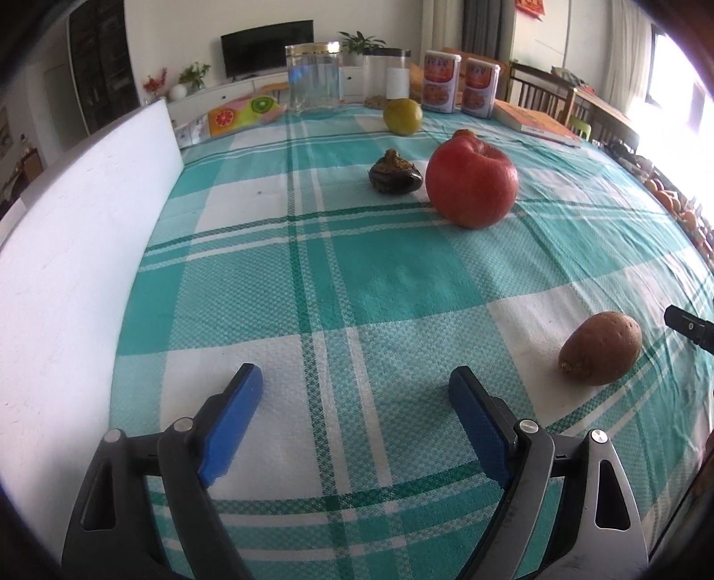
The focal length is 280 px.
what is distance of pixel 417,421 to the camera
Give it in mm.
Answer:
106mm.
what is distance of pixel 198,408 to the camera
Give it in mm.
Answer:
106mm.
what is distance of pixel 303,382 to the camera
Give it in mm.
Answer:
117mm.
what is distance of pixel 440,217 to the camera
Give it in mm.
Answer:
191mm.
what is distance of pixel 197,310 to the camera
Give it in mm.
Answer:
140mm.
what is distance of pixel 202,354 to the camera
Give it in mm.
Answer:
124mm.
